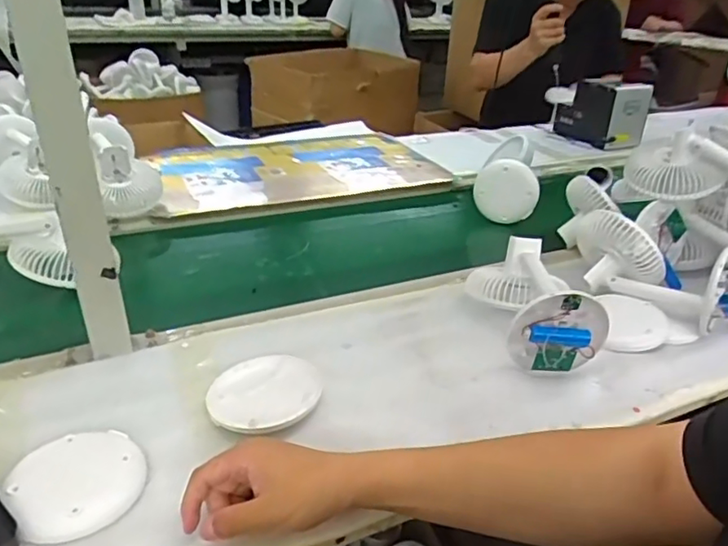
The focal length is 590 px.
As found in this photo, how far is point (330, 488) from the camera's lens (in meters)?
0.45

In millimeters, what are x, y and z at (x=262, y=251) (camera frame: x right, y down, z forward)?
(-155, -33, 920)

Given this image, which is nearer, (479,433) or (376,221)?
(479,433)

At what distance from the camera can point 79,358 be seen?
2.153 ft

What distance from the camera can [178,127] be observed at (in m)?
1.68

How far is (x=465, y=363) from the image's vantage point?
653 mm

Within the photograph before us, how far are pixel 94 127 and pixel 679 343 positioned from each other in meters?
1.00

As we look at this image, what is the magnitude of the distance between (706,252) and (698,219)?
0.160ft

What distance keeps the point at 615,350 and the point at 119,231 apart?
0.75m

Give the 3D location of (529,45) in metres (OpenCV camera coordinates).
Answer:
(0.393, -0.540, 1.410)

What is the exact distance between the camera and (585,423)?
23.39 inches

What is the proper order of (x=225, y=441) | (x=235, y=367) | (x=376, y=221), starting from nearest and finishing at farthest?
(x=225, y=441) → (x=235, y=367) → (x=376, y=221)

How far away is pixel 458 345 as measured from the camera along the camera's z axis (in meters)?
0.68

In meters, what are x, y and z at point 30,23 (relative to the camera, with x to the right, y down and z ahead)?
(-0.269, -0.202, 0.499)

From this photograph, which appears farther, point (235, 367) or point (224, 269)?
point (224, 269)

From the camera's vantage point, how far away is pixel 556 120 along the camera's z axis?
1.44 meters

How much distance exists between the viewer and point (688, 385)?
25.85 inches

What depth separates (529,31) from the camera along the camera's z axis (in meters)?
1.37

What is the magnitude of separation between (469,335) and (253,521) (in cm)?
34.2

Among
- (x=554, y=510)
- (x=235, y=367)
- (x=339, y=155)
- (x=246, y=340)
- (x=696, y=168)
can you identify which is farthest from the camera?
(x=339, y=155)

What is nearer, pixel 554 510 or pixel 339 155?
pixel 554 510

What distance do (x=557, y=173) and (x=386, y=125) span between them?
1540 millimetres

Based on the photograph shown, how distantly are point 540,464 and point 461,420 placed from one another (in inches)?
6.44
